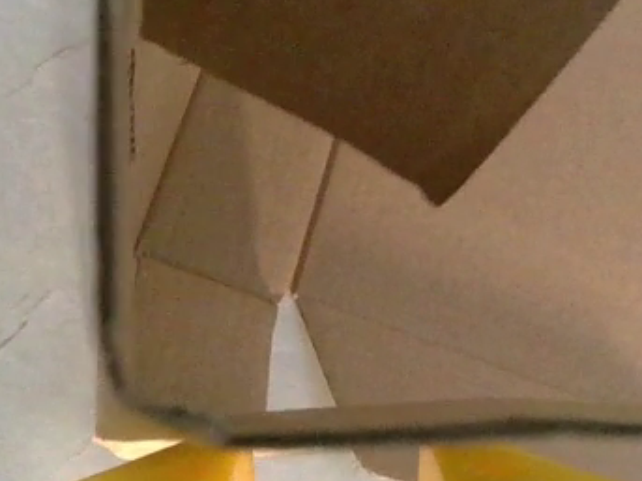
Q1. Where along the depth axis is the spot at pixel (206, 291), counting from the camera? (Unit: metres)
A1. about 0.174 metres

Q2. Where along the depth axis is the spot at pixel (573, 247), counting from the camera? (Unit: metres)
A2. about 0.222 metres

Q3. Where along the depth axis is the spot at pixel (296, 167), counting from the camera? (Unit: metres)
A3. about 0.188 metres

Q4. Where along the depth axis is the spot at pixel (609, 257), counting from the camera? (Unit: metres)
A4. about 0.227 metres

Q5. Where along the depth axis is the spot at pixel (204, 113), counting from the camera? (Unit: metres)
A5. about 0.181 metres

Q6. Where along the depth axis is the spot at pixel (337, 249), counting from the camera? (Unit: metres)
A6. about 0.189 metres

